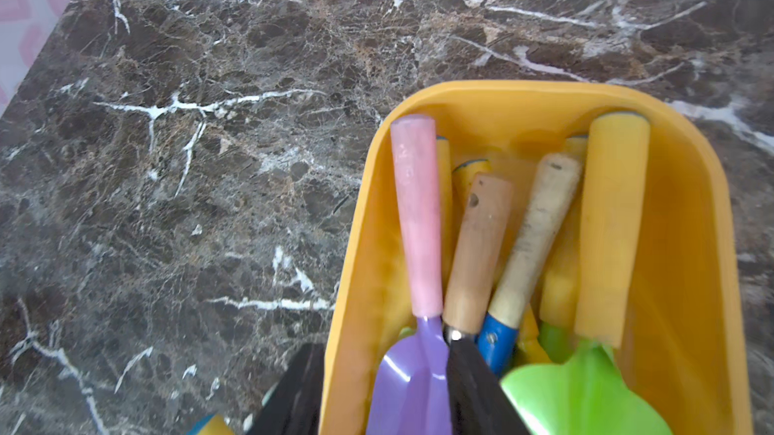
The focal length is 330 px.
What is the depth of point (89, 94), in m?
0.389
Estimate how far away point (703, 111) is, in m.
0.212
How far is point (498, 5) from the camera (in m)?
0.277
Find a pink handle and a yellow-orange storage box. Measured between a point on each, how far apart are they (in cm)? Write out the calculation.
Pink handle: at (416, 219), depth: about 17.9 cm
Yellow-orange storage box: at (678, 192), depth: about 16.1 cm
Offset across the image: about 12.6 cm
Depth offset = 17.9 - 16.1 = 1.8 cm
Total distance = sqrt(offset across the image^2 + depth offset^2) = sqrt(12.6^2 + 1.8^2) = 12.7 cm
